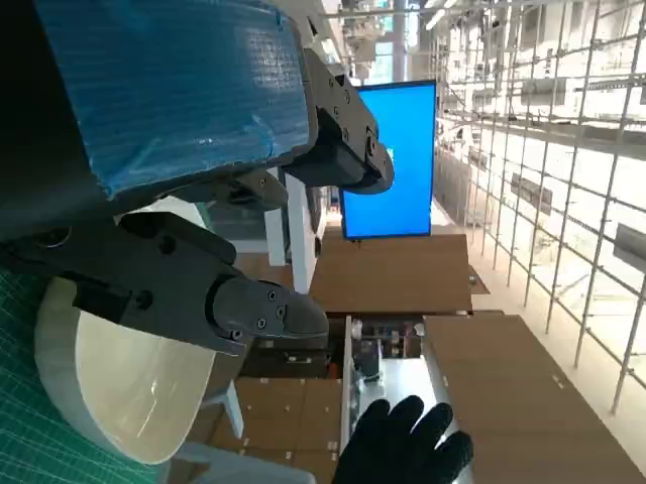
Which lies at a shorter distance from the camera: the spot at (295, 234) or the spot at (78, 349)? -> The spot at (78, 349).
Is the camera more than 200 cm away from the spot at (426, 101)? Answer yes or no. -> No.
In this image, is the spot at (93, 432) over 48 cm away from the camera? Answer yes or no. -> No.
